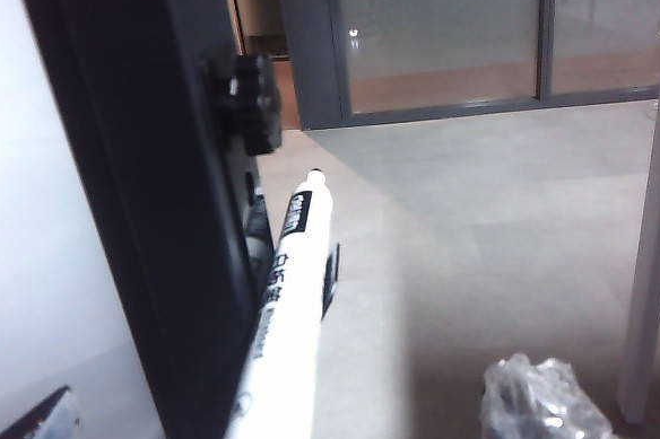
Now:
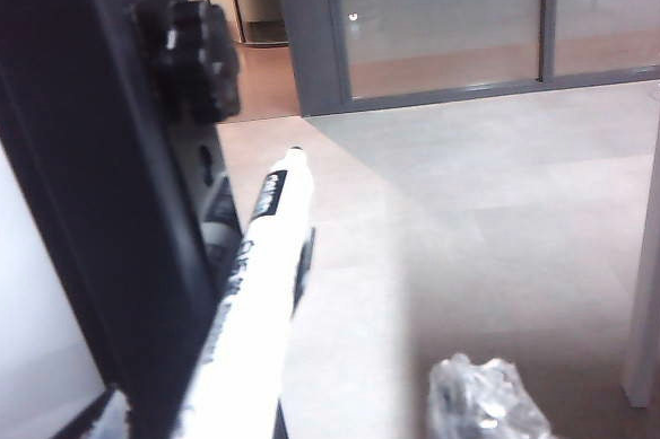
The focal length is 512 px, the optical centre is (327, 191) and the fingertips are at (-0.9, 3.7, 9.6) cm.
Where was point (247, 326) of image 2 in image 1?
[286, 329]
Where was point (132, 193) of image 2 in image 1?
[196, 213]
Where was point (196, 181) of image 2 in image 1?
[243, 202]
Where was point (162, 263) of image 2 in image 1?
[217, 273]
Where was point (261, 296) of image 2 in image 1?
[297, 303]
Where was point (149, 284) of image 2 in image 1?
[205, 291]
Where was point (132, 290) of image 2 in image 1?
[190, 296]
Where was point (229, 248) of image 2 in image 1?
[264, 261]
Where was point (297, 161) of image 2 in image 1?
[319, 182]
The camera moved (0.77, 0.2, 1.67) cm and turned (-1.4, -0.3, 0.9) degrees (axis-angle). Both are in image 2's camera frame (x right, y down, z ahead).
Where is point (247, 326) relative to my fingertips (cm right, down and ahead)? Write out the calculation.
Same point in image 1: (286, 329)
Lens distortion: small
With the camera's turn undone = (286, 329) rotated by (1.4, 0.3, -0.9) degrees = (291, 316)
Disparity in x = 291 − 247 = 44 px
Pixels from centre = 291 − 327 = -36 px
Depth = (focal length × move right − pixels from centre × move ahead) / disparity = (512 × 0.77 − (-36) × 1.67) / 44 = (394.24 − (-60.12)) / 44 = 454.36 / 44 = 10.3 cm
Right of the camera = (x − centre x) × depth / focal length = (247 − 327) × 10.3 / 512 = -1.6 cm
Down from the camera = (y − centre y) × depth / focal length = (326 − 191) × 10.3 / 512 = 2.7 cm
From the fingertips = (right, down, depth) − fingertips = (-1.6, 2.7, 10.3) − (-0.9, 3.7, 9.6) = (-0.7, -1.0, 0.7) cm
Between the fingers? maybe
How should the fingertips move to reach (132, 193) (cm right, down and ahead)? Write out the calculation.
Same point in image 1: (196, 213)
Lens distortion: small
With the camera's turn undone = (196, 213) rotated by (1.4, 0.3, -0.9) degrees = (199, 202)
Disparity in x = 199 − 132 = 67 px
Pixels from centre = 199 − 327 = -128 px
Depth = (focal length × move right − pixels from centre × move ahead) / disparity = (512 × 0.77 − (-128) × 1.67) / 67 = (394.24 − (-213.76)) / 67 = 608 / 67 = 9.1 cm
Right of the camera = (x − centre x) × depth / focal length = (132 − 327) × 9.1 / 512 = -3.5 cm
Down from the camera = (y − centre y) × depth / focal length = (193 − 191) × 9.1 / 512 = 0.0 cm
From the fingertips = (right, down, depth) − fingertips = (-3.5, 0.0, 9.1) − (-0.9, 3.7, 9.6) = (-2.6, -3.7, -0.5) cm
Between the fingers? no
